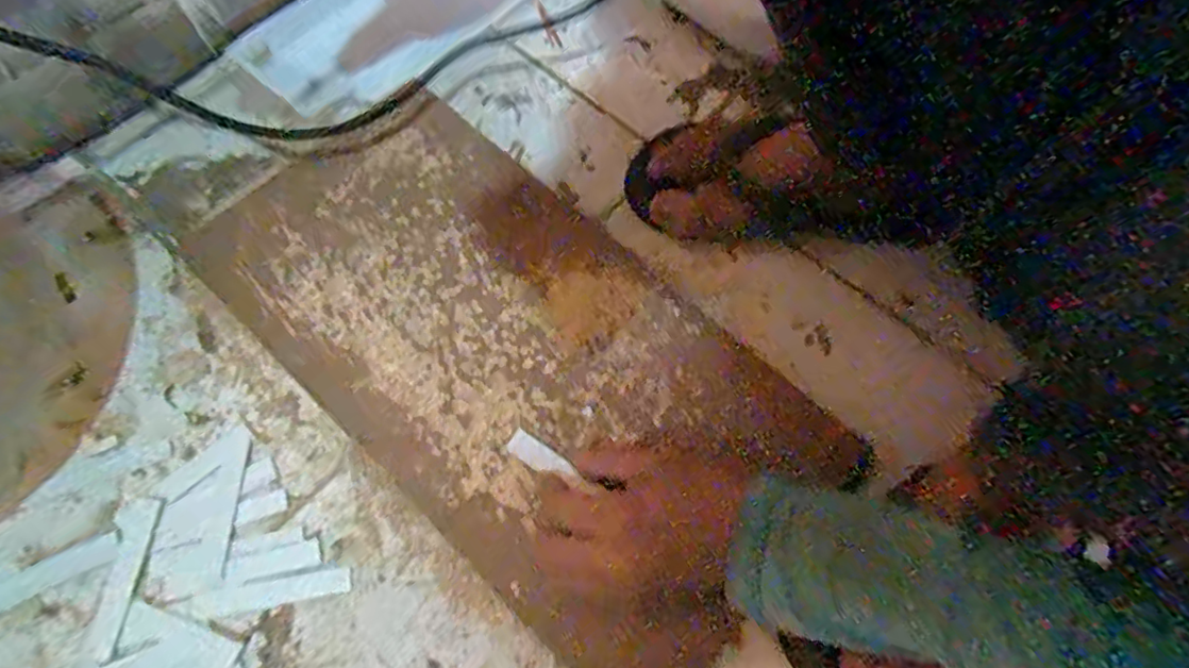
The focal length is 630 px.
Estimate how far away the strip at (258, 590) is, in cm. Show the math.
Opposite edges: (187, 609), (351, 575)
True size: about 9.4 cm
Apparent size = sqrt((351 - 187)^2 + (609 - 575)^2) = 167 px
Depth = focal length * true size / apparent size = 630 * 9.4 / 167 = 35.5 cm
